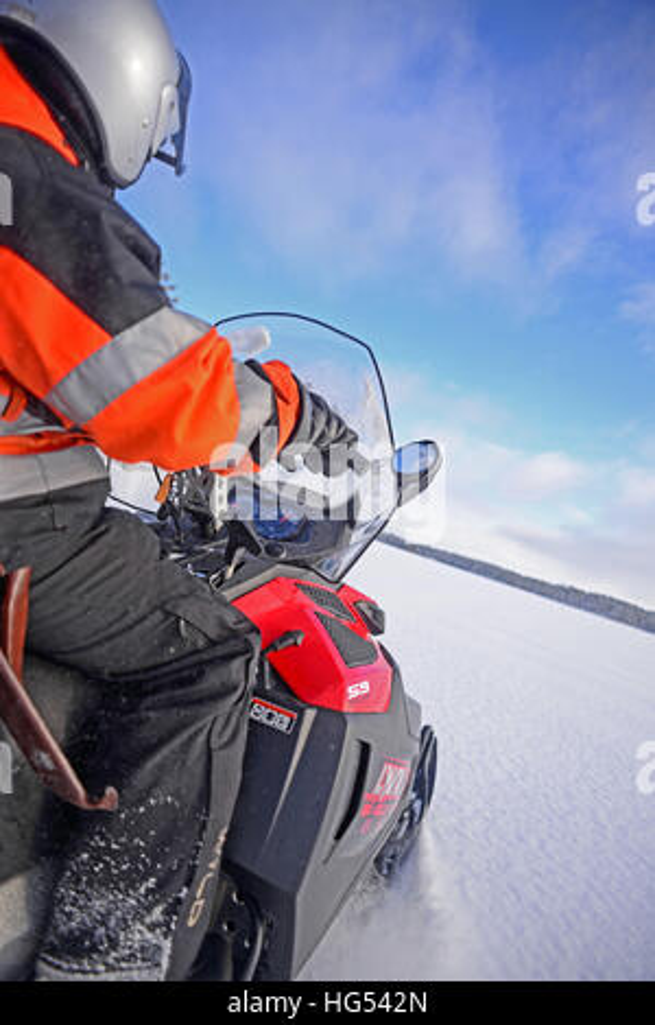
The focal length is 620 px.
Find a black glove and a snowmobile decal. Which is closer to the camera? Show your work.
Black glove: pixel (319, 438), depth ≈ 91.4 cm
Snowmobile decal: pixel (385, 794), depth ≈ 101.6 cm
Compare the depths: 91.4 < 101.6
Answer: black glove
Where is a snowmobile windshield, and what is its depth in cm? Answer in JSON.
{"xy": [295, 488], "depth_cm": 121.2}
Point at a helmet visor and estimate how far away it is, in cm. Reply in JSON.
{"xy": [180, 121], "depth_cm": 99.2}
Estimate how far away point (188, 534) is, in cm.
120.2
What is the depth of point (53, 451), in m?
0.737
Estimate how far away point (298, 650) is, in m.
0.968
